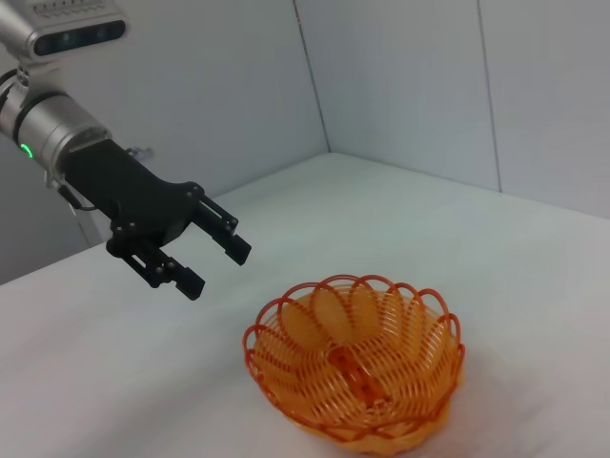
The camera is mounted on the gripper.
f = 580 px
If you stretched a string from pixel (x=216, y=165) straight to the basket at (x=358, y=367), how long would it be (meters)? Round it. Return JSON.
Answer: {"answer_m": 0.56}
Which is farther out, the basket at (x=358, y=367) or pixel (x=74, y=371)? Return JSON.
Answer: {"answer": "pixel (x=74, y=371)"}
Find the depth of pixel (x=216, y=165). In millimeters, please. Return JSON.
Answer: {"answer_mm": 898}
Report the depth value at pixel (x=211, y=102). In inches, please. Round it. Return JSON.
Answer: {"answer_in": 34}
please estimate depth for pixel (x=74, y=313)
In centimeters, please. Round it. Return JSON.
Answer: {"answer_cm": 64}
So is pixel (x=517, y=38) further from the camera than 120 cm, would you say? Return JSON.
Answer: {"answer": false}
